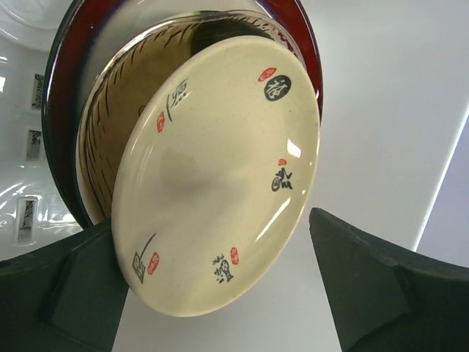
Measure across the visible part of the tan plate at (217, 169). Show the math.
Actual span ≈ 12.9 cm
Opposite edges: (156, 310), (273, 41)
Span in the image = sqrt((273 - 156)^2 + (310 - 41)^2) = 293 px
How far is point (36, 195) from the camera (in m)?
0.182
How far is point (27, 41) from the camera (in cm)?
15.6
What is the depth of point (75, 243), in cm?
9.4
